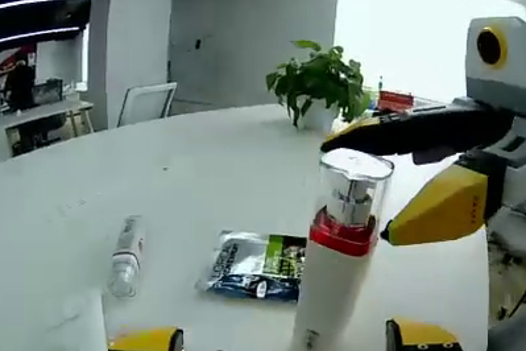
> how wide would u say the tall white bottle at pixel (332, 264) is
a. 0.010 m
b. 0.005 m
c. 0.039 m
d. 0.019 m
c
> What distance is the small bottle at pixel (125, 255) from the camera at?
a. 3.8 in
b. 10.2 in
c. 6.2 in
b
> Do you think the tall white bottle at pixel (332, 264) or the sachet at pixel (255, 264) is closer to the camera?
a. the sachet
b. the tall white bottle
b
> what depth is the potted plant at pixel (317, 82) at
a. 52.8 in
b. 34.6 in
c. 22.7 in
b
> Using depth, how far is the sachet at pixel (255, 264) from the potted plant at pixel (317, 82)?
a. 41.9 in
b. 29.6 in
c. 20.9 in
b
